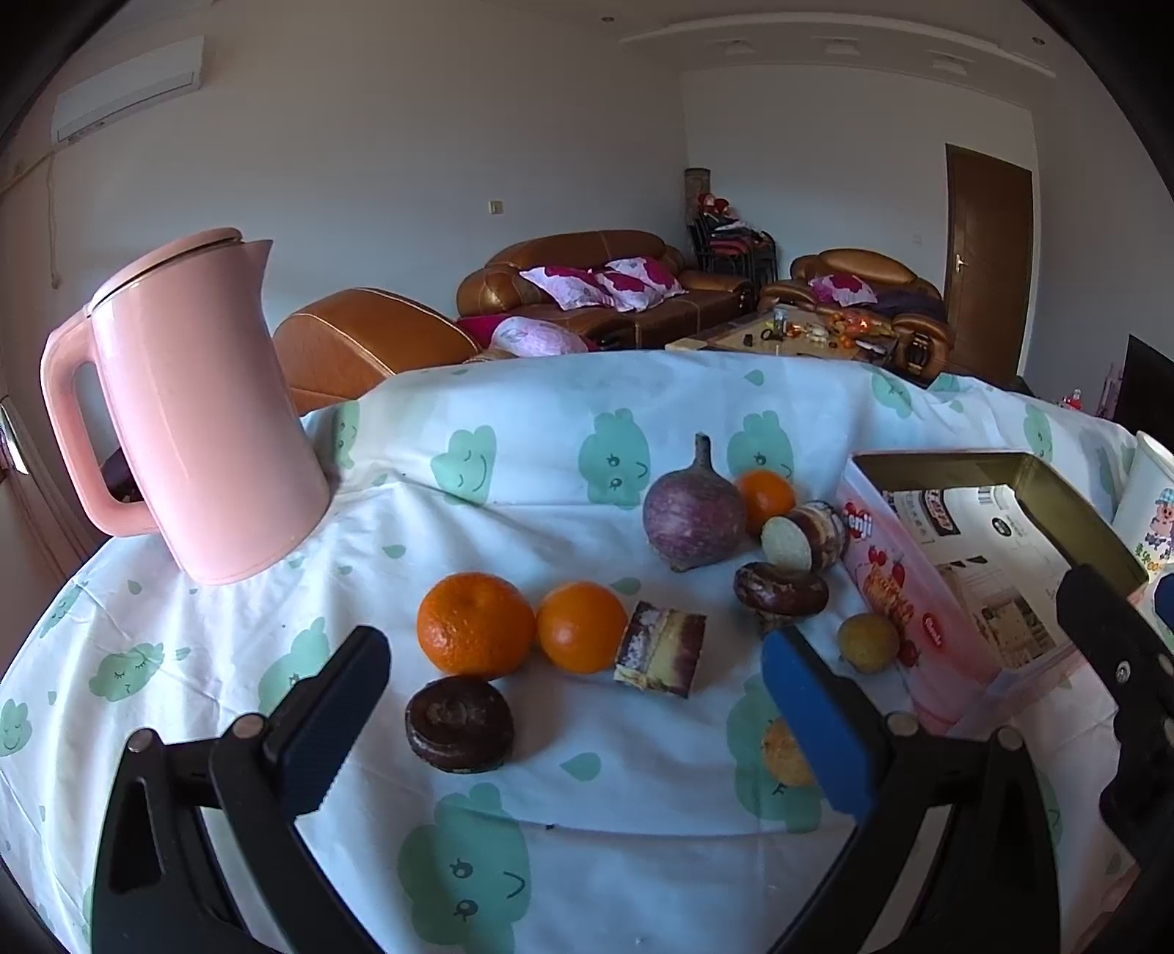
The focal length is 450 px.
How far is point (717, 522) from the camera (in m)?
0.197
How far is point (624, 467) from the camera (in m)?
0.280
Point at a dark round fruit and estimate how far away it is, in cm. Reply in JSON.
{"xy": [458, 720], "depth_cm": 13.7}
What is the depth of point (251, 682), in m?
0.164
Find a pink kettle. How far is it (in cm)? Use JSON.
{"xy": [213, 442], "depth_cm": 20.5}
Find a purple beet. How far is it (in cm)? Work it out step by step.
Location: (695, 514)
Opposite edges: (669, 472), (719, 561)
Size in pixels = √((719 − 669)² + (561 − 472)²) = 102 px
Actual size ≈ 4.8 cm
Depth = focal length × actual size / size in pixels = 450 × 4.8 / 102 = 21.2 cm
